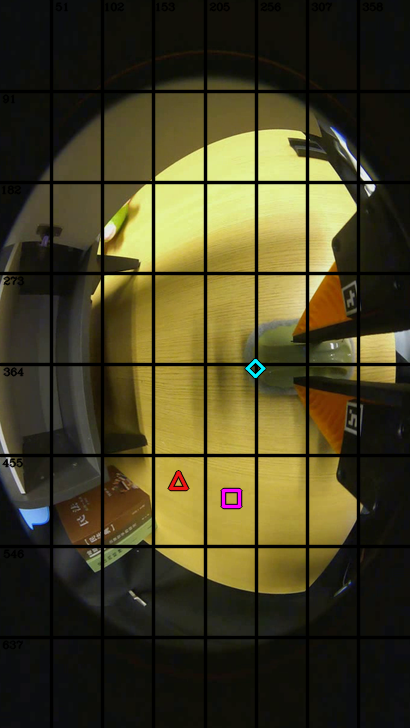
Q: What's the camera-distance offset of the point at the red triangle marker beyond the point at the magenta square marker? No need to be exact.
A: 5 cm
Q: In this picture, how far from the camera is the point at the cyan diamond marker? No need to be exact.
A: 18 cm
